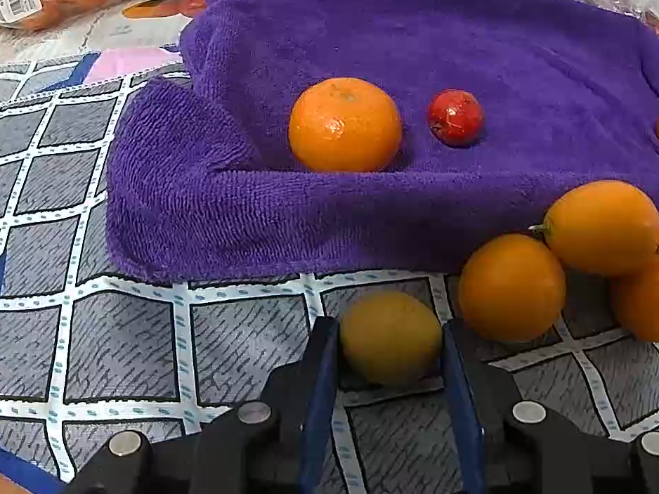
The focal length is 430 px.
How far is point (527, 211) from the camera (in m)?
0.135
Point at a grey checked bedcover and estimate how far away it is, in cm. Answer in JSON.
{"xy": [46, 184], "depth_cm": 13.6}
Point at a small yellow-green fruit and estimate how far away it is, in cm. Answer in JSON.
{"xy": [391, 336], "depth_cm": 10.8}
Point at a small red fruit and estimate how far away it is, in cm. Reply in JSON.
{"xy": [454, 117], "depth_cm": 17.7}
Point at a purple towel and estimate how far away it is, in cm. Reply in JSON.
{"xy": [467, 57], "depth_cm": 24.7}
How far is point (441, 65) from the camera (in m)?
0.233
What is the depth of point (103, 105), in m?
0.173
